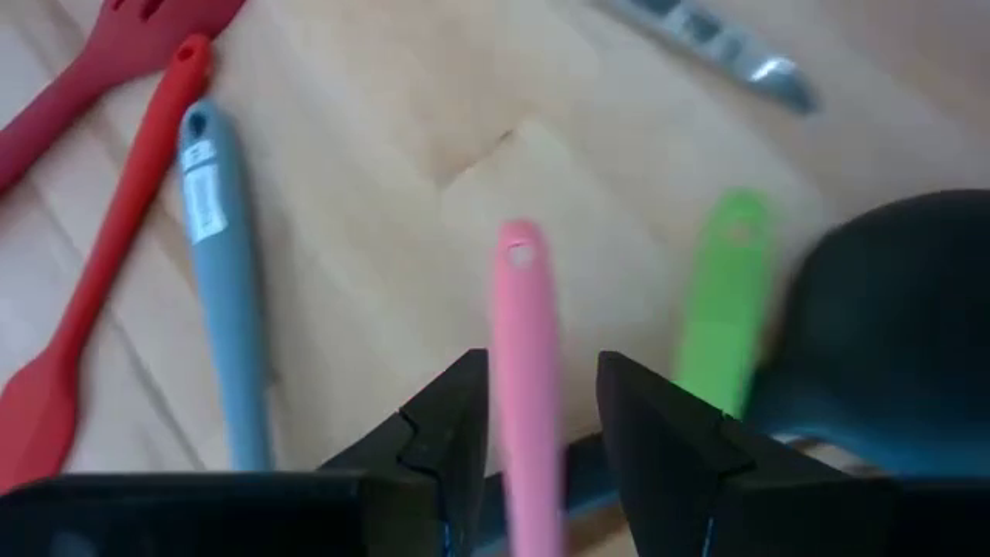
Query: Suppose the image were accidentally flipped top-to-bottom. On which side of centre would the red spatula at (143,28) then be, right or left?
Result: left
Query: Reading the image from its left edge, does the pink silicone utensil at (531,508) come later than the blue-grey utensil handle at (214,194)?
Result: yes
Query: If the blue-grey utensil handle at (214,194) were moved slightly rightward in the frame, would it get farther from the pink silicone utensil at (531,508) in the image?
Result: no
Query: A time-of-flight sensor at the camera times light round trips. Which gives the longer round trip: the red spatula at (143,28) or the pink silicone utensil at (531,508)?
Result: the red spatula
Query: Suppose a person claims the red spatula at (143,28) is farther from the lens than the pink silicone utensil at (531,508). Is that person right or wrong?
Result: right
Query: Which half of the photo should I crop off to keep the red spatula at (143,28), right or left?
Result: right
